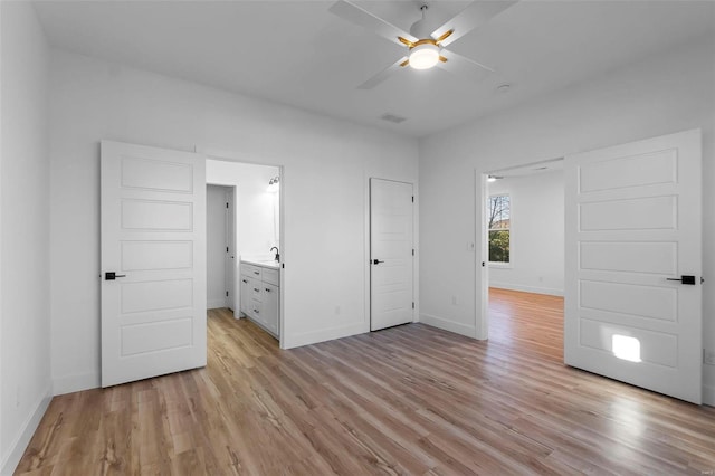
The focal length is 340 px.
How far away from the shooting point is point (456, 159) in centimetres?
476

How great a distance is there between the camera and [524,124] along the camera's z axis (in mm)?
3977

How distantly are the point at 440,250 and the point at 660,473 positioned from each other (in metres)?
3.31

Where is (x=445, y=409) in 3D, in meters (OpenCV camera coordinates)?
(0.67, 1.31, 2.60)

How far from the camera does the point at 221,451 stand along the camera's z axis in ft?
6.84

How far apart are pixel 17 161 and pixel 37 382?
1559 mm

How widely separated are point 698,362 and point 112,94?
542 cm

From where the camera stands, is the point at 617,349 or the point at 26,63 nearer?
the point at 26,63

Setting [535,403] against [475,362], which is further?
[475,362]

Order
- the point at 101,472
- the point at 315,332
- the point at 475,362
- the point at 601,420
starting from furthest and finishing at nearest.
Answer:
the point at 315,332 > the point at 475,362 > the point at 601,420 > the point at 101,472

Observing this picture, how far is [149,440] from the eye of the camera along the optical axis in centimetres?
220

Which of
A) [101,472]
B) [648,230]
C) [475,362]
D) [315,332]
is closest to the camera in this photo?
[101,472]

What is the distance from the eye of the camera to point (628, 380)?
3027mm

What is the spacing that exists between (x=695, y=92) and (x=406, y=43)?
2539mm

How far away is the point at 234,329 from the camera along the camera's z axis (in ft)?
15.9

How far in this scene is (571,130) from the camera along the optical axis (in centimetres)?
355

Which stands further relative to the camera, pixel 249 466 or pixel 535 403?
pixel 535 403

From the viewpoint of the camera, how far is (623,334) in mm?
3090

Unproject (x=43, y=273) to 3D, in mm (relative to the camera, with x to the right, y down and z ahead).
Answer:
(-2424, 271, 2615)

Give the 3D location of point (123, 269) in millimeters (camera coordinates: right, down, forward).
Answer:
(-2091, 284, 3031)

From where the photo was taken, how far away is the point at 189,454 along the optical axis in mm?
2061

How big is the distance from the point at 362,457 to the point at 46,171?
321cm

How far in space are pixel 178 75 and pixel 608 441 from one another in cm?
458
